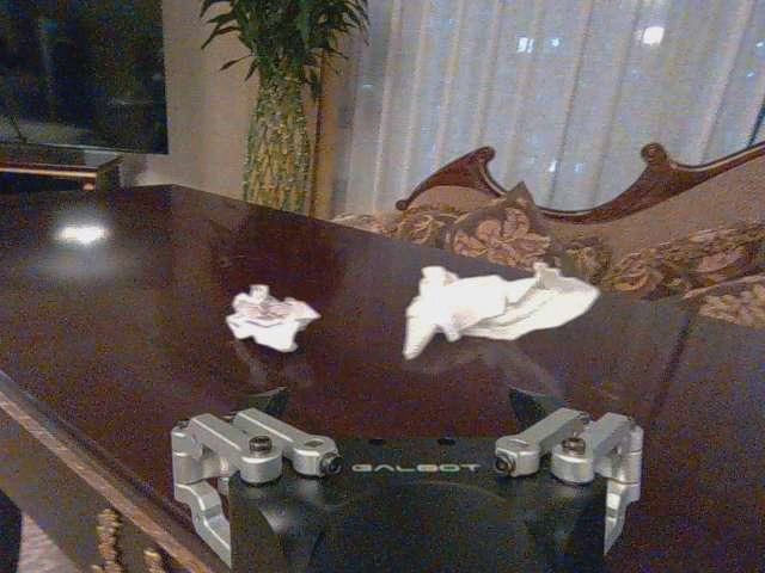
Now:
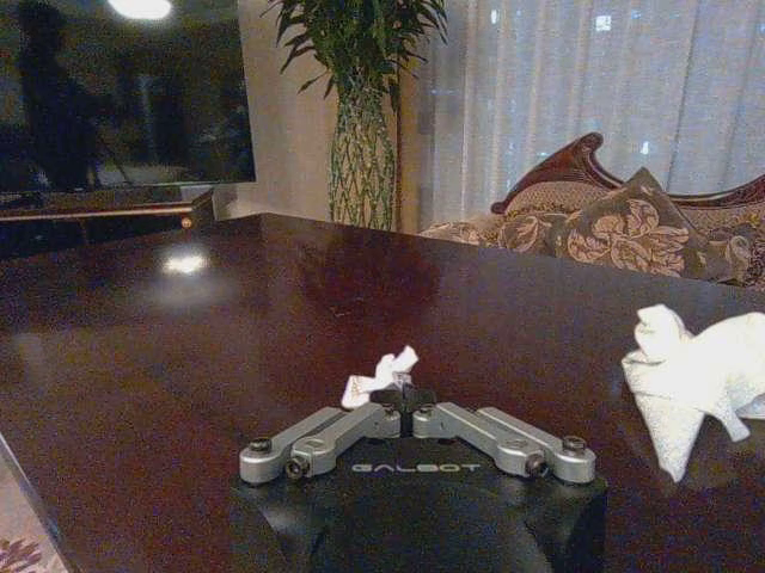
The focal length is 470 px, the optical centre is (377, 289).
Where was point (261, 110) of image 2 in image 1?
[178, 82]
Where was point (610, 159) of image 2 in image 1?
[504, 171]
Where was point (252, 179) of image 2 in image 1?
[165, 151]
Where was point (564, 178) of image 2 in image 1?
[460, 184]
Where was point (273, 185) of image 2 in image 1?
[186, 159]
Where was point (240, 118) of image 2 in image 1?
[156, 88]
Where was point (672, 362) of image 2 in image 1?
[430, 300]
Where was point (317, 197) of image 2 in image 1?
[231, 176]
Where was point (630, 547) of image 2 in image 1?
[366, 388]
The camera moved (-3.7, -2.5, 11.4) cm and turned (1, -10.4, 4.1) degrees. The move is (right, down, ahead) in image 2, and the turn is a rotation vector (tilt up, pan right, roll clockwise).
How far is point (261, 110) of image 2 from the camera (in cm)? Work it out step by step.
In image 1: (178, 82)
Lens distortion: small
Corrected for the turn = (178, 82) rotated by (-1, 10.4, -4.1) degrees = (261, 114)
Parallax in y = 114 - 110 = 4 px, too small to triangulate
Depth by eye: about 261.1 cm
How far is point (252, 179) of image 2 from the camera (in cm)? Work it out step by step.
In image 1: (165, 151)
Lens distortion: small
Corrected for the turn = (165, 151) rotated by (-1, 10.4, -4.1) degrees = (253, 180)
Parallax in x = 253 - 252 = 1 px, too small to triangulate
Depth by eye: about 238.5 cm
